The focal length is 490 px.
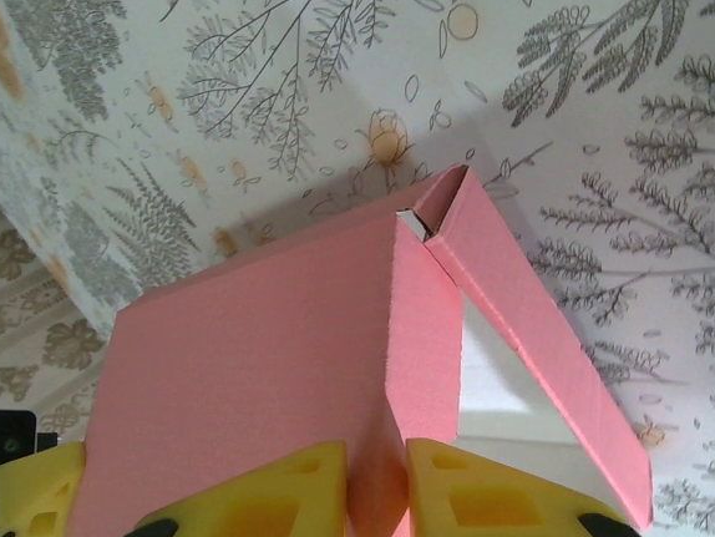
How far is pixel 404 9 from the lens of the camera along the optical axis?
141 millimetres

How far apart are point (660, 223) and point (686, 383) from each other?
5.5cm

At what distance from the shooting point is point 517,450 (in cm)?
20.5

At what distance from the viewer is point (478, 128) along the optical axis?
14.6 centimetres

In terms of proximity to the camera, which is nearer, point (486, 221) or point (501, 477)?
point (501, 477)

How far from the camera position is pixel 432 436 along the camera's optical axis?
11.8 centimetres

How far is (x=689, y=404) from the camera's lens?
14.9 centimetres

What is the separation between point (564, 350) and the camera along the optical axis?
0.144 metres

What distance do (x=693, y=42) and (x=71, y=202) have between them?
42.7 cm

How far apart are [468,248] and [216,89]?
0.144 metres

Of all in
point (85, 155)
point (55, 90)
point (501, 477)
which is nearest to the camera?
point (501, 477)

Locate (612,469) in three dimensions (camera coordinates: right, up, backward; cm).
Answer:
(8.0, -6.3, -14.8)

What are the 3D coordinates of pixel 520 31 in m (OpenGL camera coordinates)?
(0.042, 0.061, -0.124)

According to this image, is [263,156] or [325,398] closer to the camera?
[325,398]

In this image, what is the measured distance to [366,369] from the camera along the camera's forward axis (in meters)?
0.111

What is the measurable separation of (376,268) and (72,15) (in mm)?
238

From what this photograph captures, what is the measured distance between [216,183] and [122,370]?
101mm

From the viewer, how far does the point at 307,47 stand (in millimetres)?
170

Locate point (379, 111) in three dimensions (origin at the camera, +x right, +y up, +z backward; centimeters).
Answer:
(0.7, 5.3, -16.5)

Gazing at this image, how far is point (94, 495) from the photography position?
19.8 centimetres

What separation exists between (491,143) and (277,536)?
0.391 feet

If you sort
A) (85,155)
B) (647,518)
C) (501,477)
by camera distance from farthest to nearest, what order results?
1. (85,155)
2. (647,518)
3. (501,477)

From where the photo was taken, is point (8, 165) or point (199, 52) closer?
point (199, 52)
